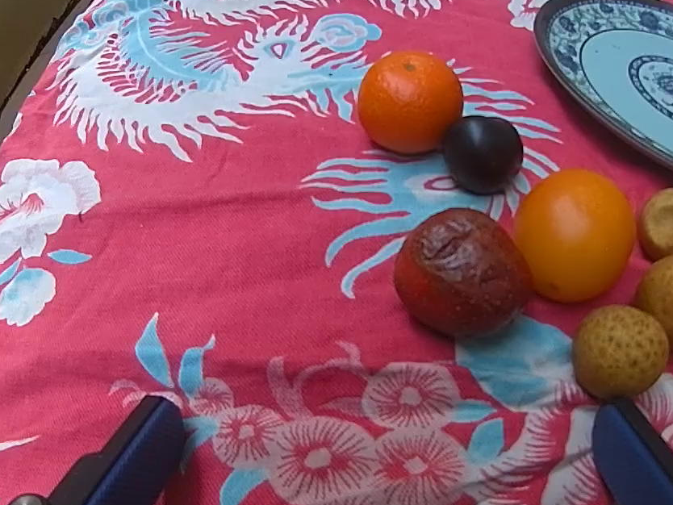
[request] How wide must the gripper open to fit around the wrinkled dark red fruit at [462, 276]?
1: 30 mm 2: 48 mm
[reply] 1: 30 mm
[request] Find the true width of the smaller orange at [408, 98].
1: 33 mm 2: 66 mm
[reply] 1: 33 mm
